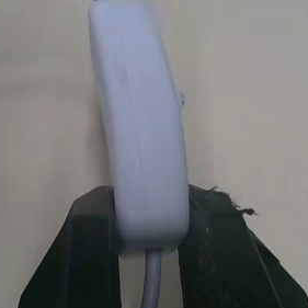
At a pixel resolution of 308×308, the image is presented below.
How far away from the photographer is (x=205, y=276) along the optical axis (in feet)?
0.24

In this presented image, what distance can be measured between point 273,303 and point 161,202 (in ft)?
0.08

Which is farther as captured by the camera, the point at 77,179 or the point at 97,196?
the point at 77,179

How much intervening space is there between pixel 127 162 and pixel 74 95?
0.08 m

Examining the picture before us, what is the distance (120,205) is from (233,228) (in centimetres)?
2.0

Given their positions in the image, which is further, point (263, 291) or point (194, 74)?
point (194, 74)

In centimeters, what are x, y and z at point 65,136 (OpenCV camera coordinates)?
(-2.9, -0.6, 14.0)

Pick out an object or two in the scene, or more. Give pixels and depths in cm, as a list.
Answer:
- switch (137,147): 7.7 cm

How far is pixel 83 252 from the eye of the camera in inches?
2.72

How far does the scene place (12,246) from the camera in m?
0.12

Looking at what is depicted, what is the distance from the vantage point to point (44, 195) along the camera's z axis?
5.12 inches

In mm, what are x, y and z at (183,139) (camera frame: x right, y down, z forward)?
(5, -3, 79)

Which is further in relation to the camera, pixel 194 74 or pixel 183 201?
pixel 194 74

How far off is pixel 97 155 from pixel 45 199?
2.1cm

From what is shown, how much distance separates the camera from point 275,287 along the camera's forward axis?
2.67 inches

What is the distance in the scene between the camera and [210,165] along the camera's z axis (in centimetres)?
13.4

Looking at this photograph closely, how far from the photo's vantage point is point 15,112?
0.14m

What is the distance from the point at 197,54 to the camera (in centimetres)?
15.5
